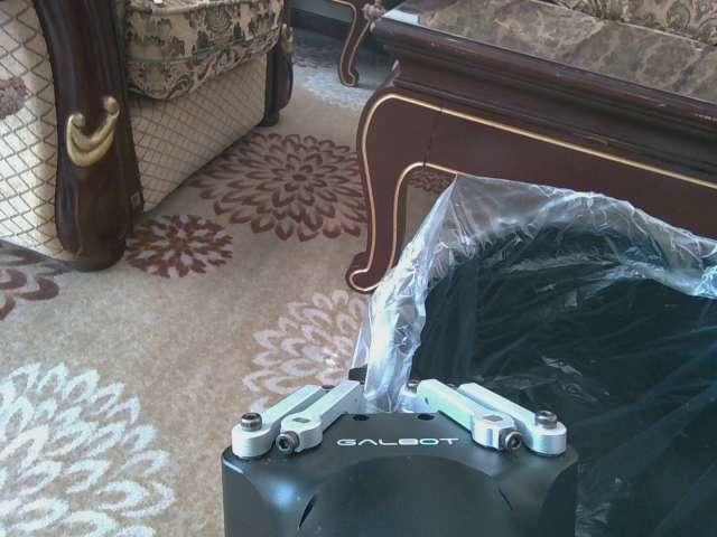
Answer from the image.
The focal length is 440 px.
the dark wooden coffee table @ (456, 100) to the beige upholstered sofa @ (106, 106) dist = 54.0 cm
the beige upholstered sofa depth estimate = 68.5 cm
